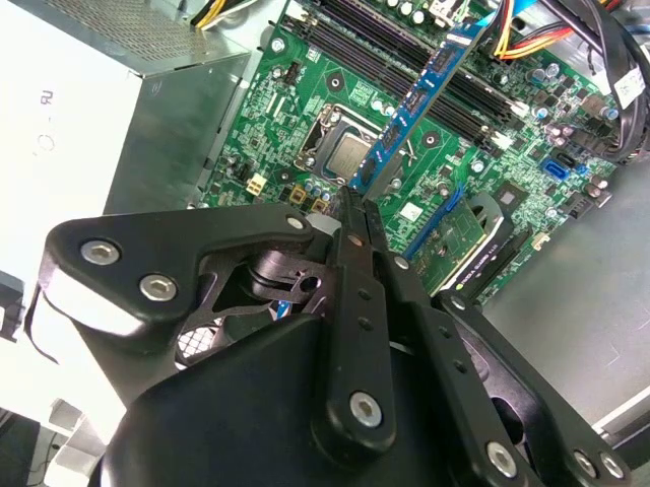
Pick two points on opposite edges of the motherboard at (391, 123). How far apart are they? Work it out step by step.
Physical span ≈ 24.9 cm
Edge pixels: (257, 71), (601, 205)
Span in the image = √((601 − 257)² + (205 − 71)²) = 369 px
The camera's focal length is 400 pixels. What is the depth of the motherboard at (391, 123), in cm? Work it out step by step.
Depth = focal length × physical span / span in the image = 400 × 24.9 / 369 = 27.0 cm
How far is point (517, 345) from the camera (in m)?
0.285
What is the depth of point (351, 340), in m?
0.079
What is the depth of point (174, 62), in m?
0.167
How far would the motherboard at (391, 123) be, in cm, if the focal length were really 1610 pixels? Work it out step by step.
Depth = focal length × physical span / span in the image = 1610 × 24.9 / 369 = 108.6 cm
